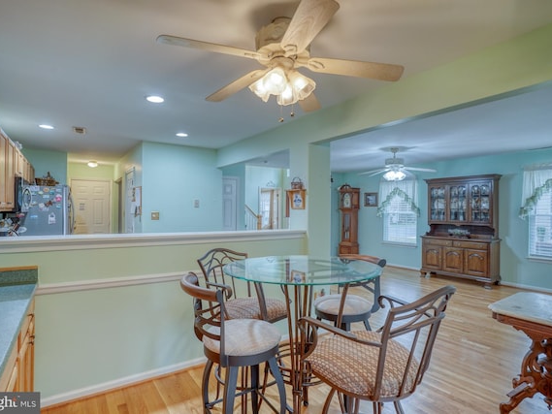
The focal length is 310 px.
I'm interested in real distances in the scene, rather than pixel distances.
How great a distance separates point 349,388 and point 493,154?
238 inches

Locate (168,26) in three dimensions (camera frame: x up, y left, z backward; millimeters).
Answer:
(1006, 599, -1757)

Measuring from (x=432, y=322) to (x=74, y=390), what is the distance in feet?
7.96

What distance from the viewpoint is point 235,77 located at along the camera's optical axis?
7.89 feet

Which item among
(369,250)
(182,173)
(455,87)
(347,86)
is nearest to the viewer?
(455,87)

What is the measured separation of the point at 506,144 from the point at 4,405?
6056 mm

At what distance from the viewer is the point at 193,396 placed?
229 cm

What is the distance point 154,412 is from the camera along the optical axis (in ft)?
6.90

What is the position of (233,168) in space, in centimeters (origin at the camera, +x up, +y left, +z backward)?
(73, 80, -587)

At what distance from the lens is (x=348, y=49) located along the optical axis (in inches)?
77.7

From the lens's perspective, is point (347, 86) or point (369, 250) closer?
point (347, 86)

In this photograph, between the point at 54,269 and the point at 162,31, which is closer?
the point at 162,31

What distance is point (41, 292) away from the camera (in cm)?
211

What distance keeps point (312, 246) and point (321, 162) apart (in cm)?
93

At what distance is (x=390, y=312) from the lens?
1141 mm

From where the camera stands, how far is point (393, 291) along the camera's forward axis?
17.3ft

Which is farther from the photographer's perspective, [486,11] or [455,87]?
[455,87]

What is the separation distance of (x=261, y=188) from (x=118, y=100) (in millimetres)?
6071

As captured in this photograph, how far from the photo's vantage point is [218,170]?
540cm

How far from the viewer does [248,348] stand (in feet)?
5.02

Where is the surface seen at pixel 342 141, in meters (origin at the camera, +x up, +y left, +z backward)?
(0.96, -0.98, -4.54)

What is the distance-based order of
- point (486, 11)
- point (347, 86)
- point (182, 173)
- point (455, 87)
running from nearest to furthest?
1. point (486, 11)
2. point (455, 87)
3. point (347, 86)
4. point (182, 173)

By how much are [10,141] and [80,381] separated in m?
2.60
